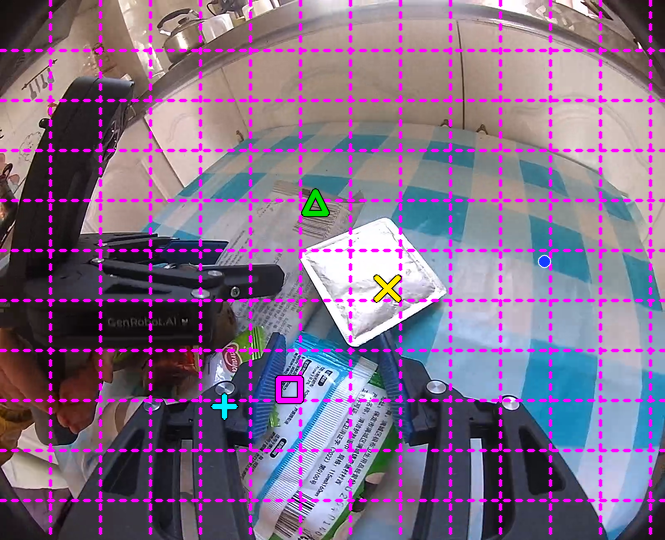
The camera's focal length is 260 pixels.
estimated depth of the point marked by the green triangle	180 mm
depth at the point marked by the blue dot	134 mm
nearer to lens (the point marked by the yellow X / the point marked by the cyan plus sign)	the point marked by the cyan plus sign
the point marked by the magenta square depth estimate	115 mm
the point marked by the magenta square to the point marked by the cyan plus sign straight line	50 mm
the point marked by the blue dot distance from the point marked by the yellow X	119 mm
